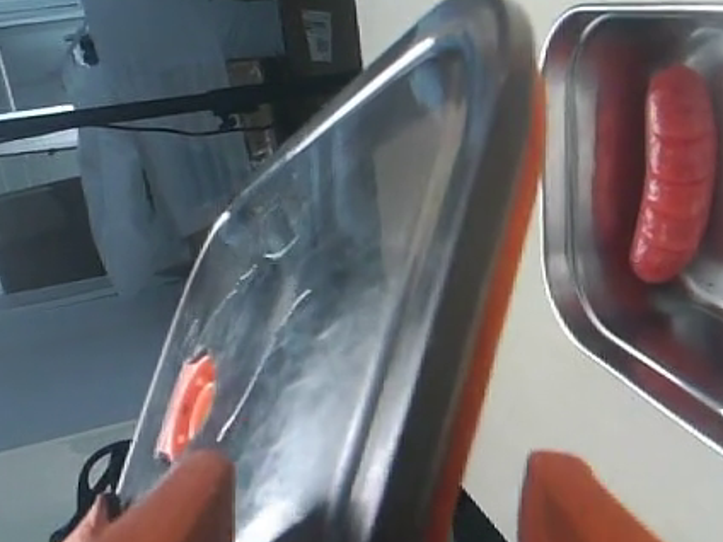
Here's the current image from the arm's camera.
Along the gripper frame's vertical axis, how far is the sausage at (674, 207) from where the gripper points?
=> 2.3 centimeters down
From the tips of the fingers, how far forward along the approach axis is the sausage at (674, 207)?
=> about 25.5 centimeters
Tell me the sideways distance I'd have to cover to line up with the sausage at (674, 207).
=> 12.9 centimeters to the right
